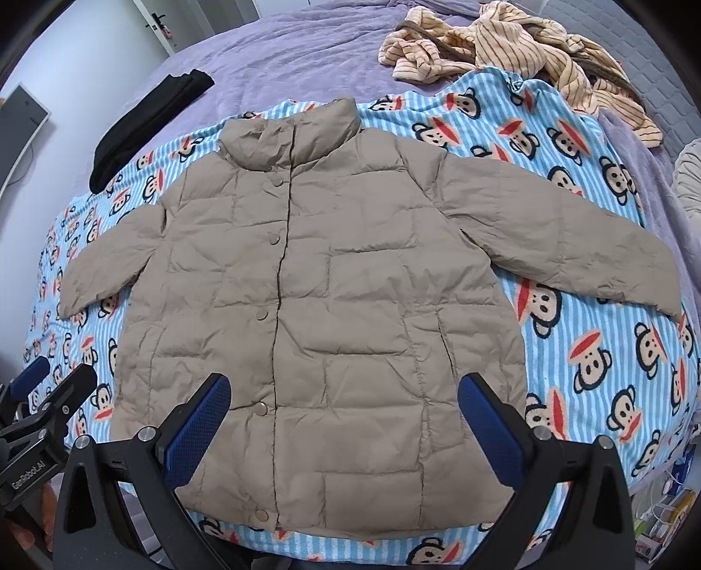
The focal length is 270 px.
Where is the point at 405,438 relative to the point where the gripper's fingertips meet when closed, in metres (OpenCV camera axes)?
(0.061, 0.100, 0.108)

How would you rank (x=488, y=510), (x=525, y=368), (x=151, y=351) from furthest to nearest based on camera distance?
(x=151, y=351) → (x=525, y=368) → (x=488, y=510)

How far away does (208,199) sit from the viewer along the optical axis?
365mm

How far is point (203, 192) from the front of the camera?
366 millimetres

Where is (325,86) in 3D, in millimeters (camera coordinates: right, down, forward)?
(-38, -470, 458)

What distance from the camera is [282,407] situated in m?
0.26

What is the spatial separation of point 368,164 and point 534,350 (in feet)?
1.06

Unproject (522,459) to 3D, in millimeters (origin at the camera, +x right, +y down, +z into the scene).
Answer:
(51, 46, 55)

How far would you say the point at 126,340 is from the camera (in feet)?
1.03

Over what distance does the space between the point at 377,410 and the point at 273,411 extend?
10.7cm

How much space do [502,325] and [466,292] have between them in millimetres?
54

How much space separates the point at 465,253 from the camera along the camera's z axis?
279 mm

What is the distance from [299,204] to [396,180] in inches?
5.27

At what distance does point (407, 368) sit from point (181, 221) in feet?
1.26

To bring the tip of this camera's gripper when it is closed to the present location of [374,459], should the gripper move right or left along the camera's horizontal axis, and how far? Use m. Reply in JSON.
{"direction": "right", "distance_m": 0.030}

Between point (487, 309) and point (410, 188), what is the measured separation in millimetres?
178

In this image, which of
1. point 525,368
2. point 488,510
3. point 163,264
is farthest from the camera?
point 163,264

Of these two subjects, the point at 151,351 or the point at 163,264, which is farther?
the point at 163,264

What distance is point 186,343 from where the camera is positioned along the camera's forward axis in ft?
0.92

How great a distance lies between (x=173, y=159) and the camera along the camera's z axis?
43.3 cm

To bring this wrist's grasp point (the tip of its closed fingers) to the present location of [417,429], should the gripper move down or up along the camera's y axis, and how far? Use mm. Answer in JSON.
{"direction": "down", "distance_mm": 91}

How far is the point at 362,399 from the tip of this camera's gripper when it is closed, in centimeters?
13.7

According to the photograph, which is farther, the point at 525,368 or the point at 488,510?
the point at 525,368

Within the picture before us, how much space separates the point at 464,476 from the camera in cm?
21.6

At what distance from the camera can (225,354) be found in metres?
0.27

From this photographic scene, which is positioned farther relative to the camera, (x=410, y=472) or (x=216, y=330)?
(x=216, y=330)

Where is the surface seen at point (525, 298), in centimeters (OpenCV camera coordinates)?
(22.5, -0.2, 28.0)
